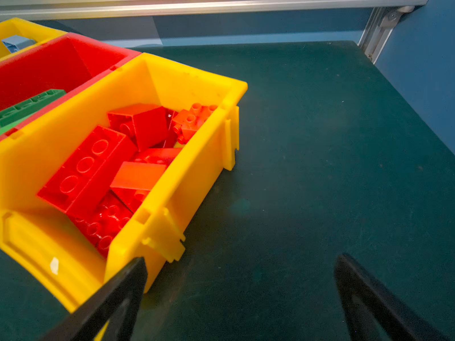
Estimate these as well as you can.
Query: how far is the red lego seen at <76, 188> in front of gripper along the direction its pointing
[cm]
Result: approximately 5.4 cm
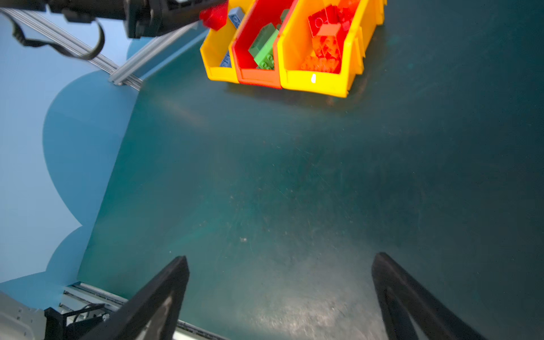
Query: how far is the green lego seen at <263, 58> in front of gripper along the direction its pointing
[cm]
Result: approximately 33.1 cm
